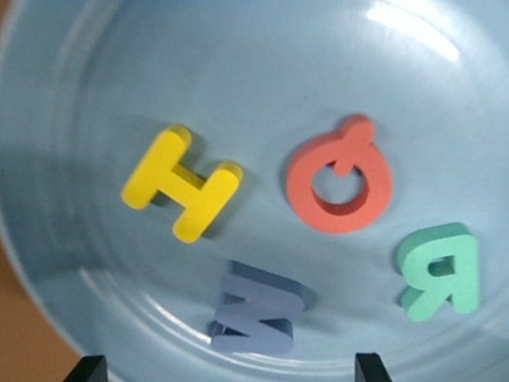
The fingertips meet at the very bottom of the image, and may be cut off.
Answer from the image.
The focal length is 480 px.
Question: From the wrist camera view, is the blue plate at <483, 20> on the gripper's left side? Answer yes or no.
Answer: no

